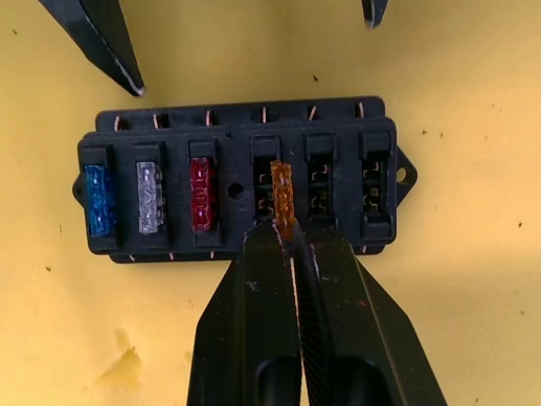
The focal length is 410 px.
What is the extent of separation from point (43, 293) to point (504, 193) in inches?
6.62

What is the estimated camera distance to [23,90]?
0.132m

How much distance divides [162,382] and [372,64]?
13.6 cm

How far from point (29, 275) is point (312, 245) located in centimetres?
11.4

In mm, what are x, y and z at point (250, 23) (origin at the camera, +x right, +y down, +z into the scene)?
(-7, -60, 134)

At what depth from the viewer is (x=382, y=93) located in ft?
0.447

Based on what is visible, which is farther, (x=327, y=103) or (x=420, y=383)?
(x=327, y=103)

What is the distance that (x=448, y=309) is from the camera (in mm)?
151

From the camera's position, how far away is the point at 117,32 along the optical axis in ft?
0.358

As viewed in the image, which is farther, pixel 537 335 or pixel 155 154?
pixel 537 335

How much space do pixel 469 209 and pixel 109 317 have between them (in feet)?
0.440

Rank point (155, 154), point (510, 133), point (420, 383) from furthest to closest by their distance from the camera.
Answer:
1. point (510, 133)
2. point (155, 154)
3. point (420, 383)

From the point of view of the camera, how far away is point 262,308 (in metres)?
0.064

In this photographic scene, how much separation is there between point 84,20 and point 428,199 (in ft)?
0.387

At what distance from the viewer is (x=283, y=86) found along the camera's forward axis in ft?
0.451

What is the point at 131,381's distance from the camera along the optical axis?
0.151 meters

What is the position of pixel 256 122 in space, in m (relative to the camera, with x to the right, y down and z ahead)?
(-0.004, -0.025, 0.124)

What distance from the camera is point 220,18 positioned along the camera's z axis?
13.4 centimetres

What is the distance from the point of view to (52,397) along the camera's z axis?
0.152m

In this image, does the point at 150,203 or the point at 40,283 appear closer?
the point at 150,203

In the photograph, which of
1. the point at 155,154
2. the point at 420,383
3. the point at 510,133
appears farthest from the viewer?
the point at 510,133

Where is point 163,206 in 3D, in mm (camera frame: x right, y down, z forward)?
(-30, 1, 114)
